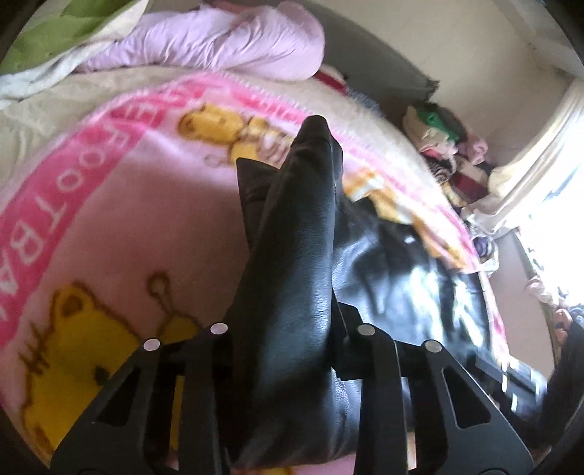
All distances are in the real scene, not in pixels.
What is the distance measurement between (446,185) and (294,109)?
1441 millimetres

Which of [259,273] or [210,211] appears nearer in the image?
[259,273]

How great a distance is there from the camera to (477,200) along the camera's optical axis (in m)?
1.406

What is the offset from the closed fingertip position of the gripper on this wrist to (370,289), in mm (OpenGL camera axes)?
(76, -20, -73)

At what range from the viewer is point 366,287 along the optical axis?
0.203 m

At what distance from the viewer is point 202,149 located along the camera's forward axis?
25.0 cm

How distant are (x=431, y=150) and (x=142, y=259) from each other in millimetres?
1716

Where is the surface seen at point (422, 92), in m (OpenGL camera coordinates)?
(1.121, 1.204, -1.411)

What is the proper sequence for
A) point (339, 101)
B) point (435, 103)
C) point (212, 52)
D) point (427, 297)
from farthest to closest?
point (435, 103) → point (339, 101) → point (212, 52) → point (427, 297)

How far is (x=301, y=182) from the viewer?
0.121 m

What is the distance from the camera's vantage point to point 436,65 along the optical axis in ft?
4.321

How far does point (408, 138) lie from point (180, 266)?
1.826m

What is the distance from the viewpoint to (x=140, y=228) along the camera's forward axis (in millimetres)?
151

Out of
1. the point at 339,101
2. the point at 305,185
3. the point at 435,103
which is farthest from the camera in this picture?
the point at 435,103

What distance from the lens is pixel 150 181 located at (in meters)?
0.181

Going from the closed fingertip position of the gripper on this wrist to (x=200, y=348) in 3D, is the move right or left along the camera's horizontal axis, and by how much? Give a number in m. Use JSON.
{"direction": "left", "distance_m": 0.033}

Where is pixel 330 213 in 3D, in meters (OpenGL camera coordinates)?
(0.021, 0.010, -0.119)

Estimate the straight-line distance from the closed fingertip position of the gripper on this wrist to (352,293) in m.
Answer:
0.084

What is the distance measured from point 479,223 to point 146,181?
1991mm

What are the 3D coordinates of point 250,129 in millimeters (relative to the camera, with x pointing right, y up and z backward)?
(-62, 155, -311)

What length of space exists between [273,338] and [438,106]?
1.873 metres

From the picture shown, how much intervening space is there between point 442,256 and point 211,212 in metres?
0.458

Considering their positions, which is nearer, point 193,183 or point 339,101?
point 193,183

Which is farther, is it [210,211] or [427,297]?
[427,297]

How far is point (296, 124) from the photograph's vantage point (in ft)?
1.408

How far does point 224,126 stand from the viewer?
28.2cm

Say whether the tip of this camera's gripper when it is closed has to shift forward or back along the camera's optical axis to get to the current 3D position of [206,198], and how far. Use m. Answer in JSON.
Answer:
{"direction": "forward", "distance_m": 0.074}
